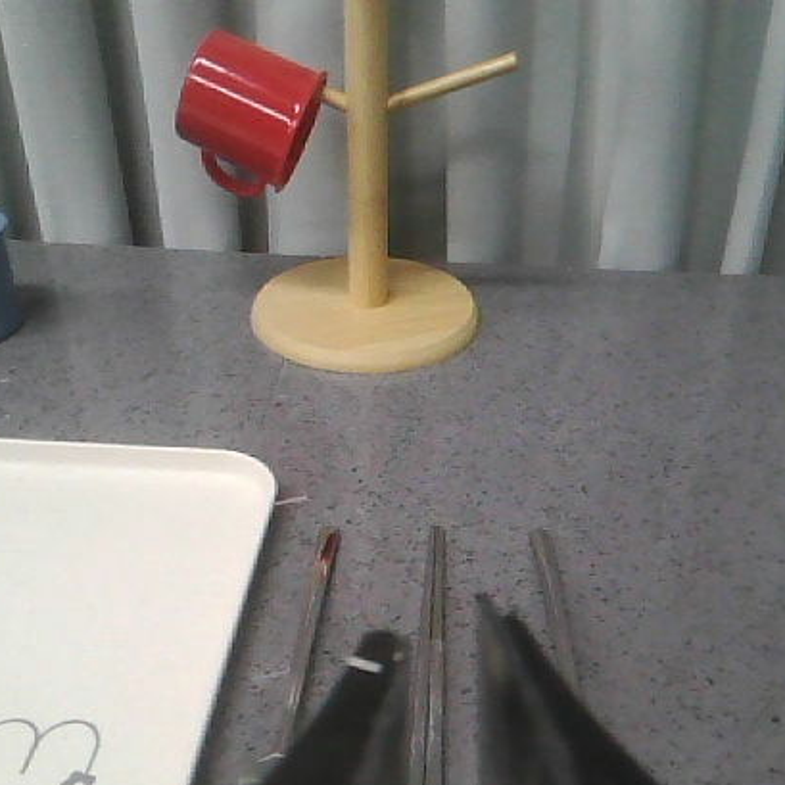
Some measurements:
end effector lateral offset to the tray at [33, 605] = Left by 0.171 m
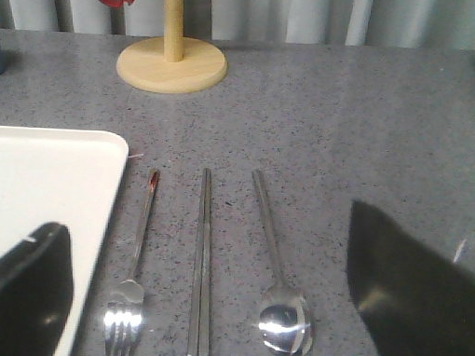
end effector lateral offset to the spoon = Right by 0.051 m
